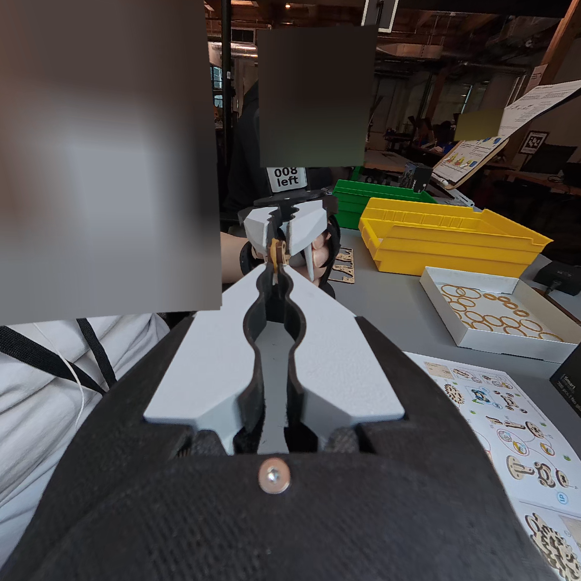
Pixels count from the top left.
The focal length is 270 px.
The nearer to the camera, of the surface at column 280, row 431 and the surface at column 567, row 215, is the surface at column 280, row 431.
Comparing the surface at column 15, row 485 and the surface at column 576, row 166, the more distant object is the surface at column 576, row 166.
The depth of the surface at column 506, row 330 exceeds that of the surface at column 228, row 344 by 34.2 centimetres.
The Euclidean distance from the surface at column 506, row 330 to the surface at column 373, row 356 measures 46.0 centimetres.
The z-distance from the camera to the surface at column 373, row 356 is 8.1 centimetres.
